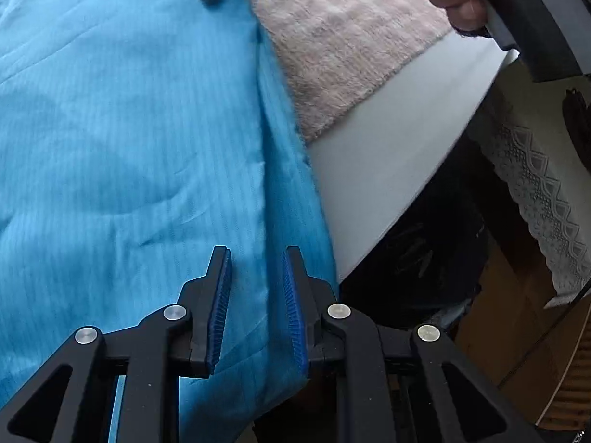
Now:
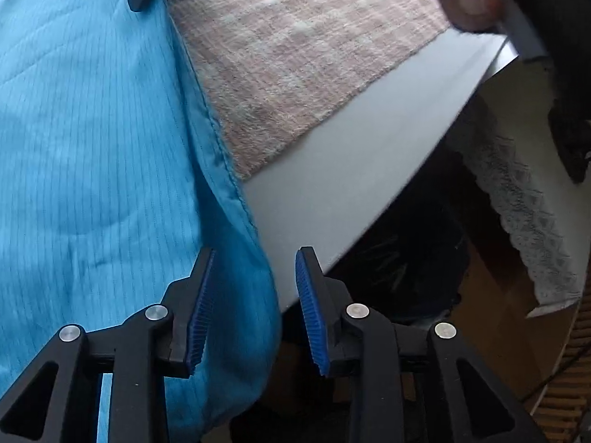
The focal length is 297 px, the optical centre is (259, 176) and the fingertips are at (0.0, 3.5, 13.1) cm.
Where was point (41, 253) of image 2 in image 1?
[78, 235]
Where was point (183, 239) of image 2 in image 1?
[245, 214]
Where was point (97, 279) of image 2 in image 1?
[144, 260]
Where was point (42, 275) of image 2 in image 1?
[79, 259]
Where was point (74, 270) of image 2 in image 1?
[117, 252]
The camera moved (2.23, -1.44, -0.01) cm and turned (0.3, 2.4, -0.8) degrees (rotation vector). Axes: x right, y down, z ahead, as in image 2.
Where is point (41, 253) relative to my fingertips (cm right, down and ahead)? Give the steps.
Match in image 1: (78, 235)
Lens distortion: too large to triangulate
Estimated depth ≈ 12.4 cm
Right of the camera ≈ -11.7 cm
Down from the camera ≈ 4.1 cm
Offset = (right, down, depth) - fingertips = (-11.7, 4.1, 12.4) - (0.0, 3.5, 13.1) = (-11.7, 0.6, -0.7) cm
Between the fingers? no
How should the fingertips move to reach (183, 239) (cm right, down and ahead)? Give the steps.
Match in image 1: (245, 214)
Lens distortion: small
Corrected for the turn = (245, 214) rotated by (-0.3, -2.4, 0.8) degrees = (232, 215)
Shift in x = 232 - 183 = 49 px
Pixels from centre = 232 - 259 = -27 px
Depth = (focal length · move right - pixels from centre · move ahead) / shift = (297 · 2.23 - (-27) · (-0.01)) / 49 = (662.31 - 0.27) / 49 = 662.04 / 49 = 13.5 cm
Right of the camera ≈ -3.6 cm
Down from the camera ≈ 3.0 cm
Offset = (right, down, depth) - fingertips = (-3.6, 3.0, 13.5) - (0.0, 3.5, 13.1) = (-3.6, -0.5, 0.4) cm
Between the fingers? maybe
